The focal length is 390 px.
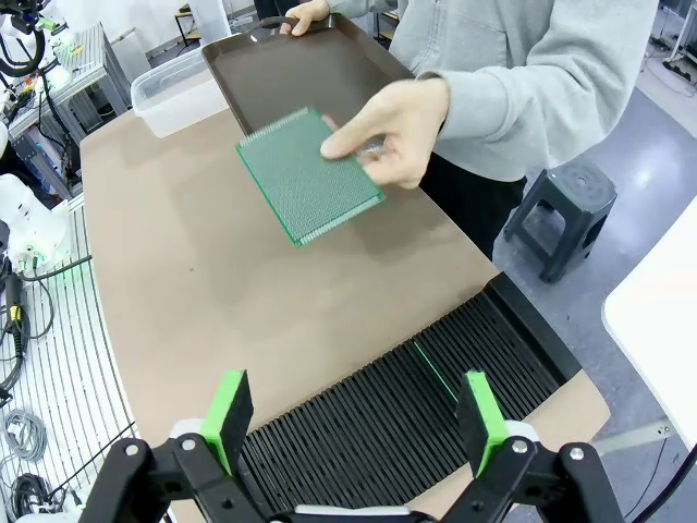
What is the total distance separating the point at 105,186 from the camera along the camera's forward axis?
75.0 centimetres

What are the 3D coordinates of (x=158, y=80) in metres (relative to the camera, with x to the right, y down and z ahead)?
(-0.476, -0.481, 0.820)

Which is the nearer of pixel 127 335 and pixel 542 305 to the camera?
pixel 127 335

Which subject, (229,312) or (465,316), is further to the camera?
(229,312)

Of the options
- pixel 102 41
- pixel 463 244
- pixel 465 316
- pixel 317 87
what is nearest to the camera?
pixel 465 316

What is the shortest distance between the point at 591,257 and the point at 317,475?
157.7cm

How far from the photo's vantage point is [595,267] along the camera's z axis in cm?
147.1

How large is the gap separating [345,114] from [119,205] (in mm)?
519

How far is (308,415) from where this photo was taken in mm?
475

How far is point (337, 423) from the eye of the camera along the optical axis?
470 mm

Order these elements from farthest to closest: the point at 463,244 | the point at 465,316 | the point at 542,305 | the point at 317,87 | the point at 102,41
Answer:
the point at 102,41, the point at 542,305, the point at 463,244, the point at 317,87, the point at 465,316

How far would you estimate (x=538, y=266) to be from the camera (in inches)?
59.21

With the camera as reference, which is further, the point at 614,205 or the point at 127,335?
the point at 614,205

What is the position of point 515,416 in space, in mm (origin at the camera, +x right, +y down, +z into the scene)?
(218, 189, 450)

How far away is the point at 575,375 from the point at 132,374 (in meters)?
0.670

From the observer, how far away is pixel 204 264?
626 millimetres

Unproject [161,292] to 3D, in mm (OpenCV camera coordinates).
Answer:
(-313, 36, 606)

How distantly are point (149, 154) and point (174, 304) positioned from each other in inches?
16.11

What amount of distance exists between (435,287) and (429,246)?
0.071 m

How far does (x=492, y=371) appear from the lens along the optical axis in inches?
18.96

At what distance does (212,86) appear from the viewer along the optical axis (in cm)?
74.6

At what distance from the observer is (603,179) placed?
123.5cm

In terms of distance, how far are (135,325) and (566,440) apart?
0.684m
